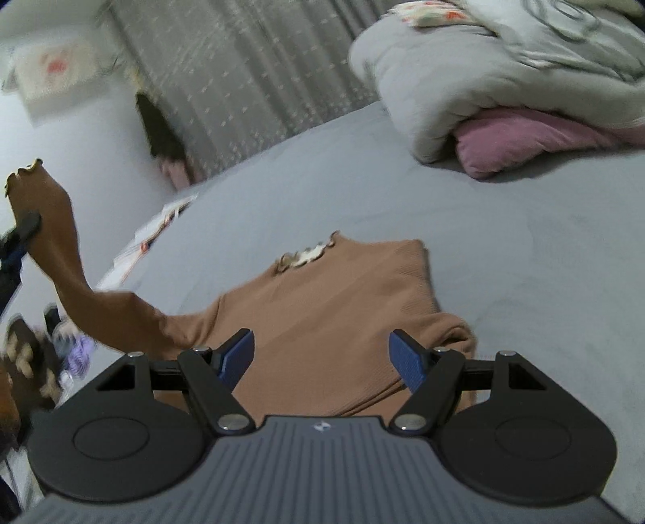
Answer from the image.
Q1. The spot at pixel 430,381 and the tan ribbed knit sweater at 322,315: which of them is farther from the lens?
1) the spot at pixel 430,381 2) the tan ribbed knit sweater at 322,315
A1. 2) the tan ribbed knit sweater at 322,315

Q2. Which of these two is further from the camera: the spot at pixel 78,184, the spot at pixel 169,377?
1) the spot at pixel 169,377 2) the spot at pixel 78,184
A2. 2) the spot at pixel 78,184

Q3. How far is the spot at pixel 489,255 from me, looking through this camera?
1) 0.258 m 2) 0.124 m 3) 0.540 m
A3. 1) 0.258 m

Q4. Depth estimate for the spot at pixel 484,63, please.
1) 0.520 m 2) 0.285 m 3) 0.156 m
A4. 2) 0.285 m

